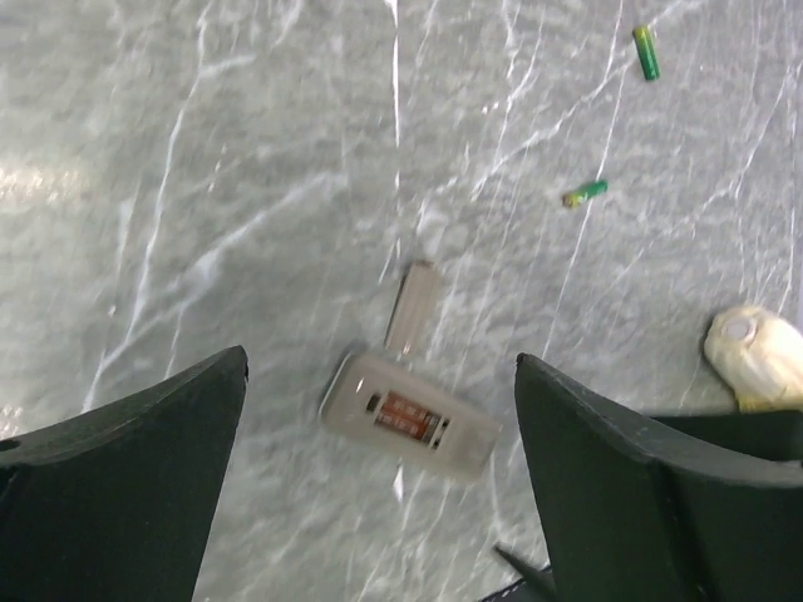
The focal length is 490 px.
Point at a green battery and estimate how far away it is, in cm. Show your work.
Location: (643, 36)
Opposite edges: (640, 26), (653, 79)
Size in pixels = sqrt((653 - 640)^2 + (79 - 26)^2) = 55 px
Actual size ≈ 4.2 cm
Depth = focal length * actual size / size in pixels = 490 * 4.2 / 55 = 37.4 cm
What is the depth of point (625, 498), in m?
0.077
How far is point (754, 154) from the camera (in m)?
0.524
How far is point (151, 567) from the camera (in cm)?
9.3
